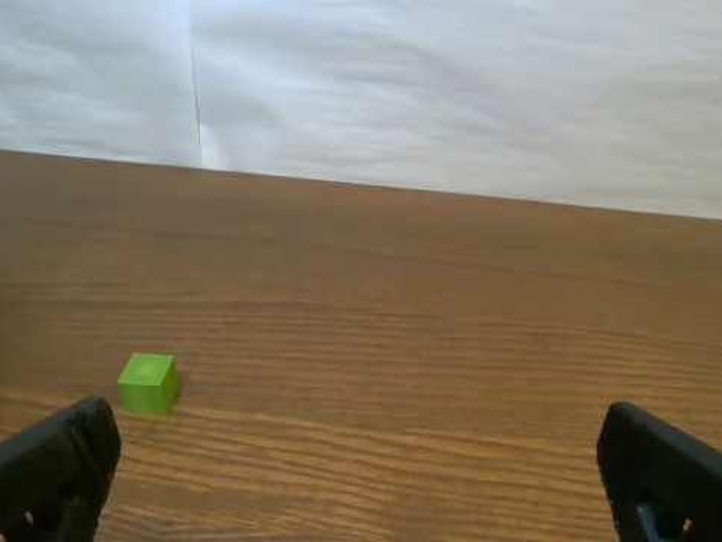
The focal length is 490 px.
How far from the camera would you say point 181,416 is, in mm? 303
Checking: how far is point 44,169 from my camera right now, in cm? 60.2
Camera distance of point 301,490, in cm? 26.8
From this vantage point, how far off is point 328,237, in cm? 51.5
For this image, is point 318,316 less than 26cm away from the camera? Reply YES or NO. NO.
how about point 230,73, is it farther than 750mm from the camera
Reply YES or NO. NO.
